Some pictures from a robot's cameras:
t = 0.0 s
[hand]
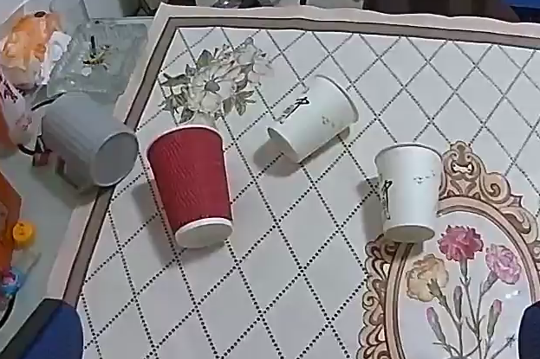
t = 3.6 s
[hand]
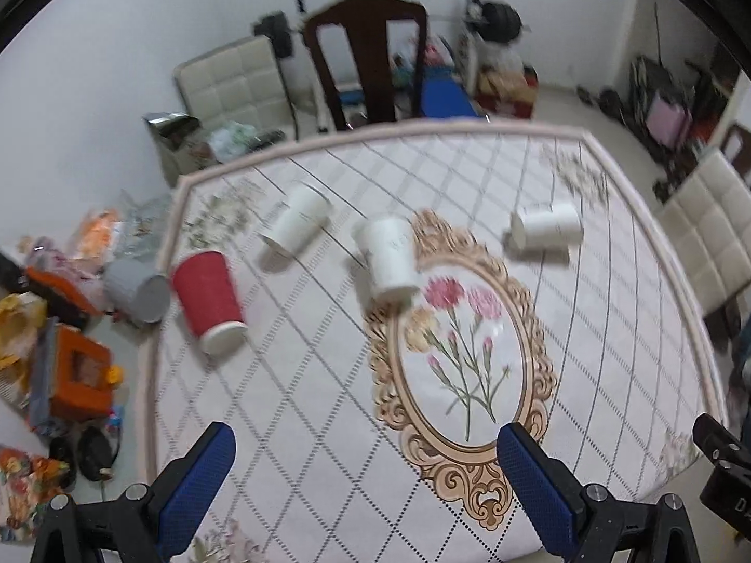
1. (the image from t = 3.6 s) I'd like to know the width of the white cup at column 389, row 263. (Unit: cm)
Maybe 5.5 centimetres.
